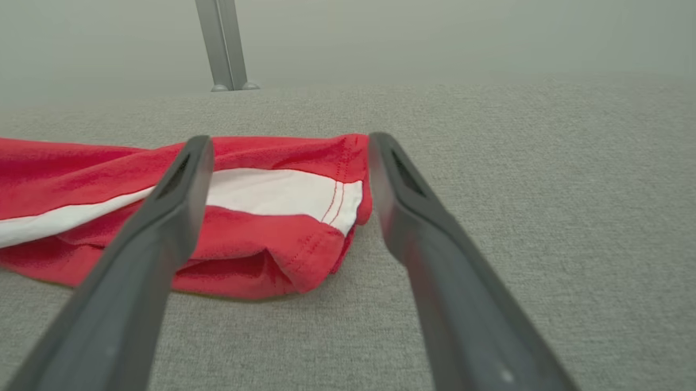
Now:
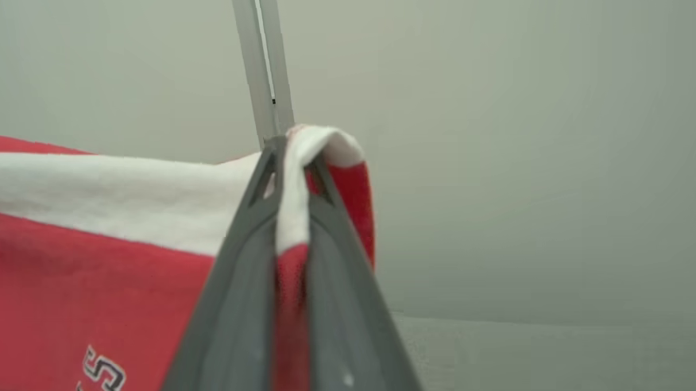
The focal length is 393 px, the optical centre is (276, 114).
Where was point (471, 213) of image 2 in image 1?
[406, 19]
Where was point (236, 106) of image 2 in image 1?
out of view
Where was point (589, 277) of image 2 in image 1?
[508, 72]
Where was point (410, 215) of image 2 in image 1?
[349, 29]
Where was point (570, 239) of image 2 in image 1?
[494, 36]
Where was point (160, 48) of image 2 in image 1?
out of view
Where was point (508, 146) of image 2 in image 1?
out of view
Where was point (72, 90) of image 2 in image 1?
out of view
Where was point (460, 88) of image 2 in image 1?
out of view
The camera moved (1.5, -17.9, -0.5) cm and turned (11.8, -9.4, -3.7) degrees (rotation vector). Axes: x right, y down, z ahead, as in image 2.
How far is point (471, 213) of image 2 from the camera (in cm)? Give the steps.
Match in image 1: (406, 19)
Lens distortion: small
Without the rotation = (406, 19) rotated by (-11.8, 9.4, 3.7) degrees = (481, 109)
Parallax in y = 109 - 213 = -104 px
Pixels from centre = 109 - 114 = -5 px
Depth = (focal length · move down - pixels from centre · move ahead) / parallax = (393 · (-17.9) - (-5) · (-0.5)) / (-104) = (-7034.7 - 2.5) / (-104) = -7037.2 / (-104) = 67.7 cm
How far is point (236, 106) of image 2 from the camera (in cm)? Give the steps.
Match in image 1: out of view, so can't triangulate
Depth ≈ 75.4 cm
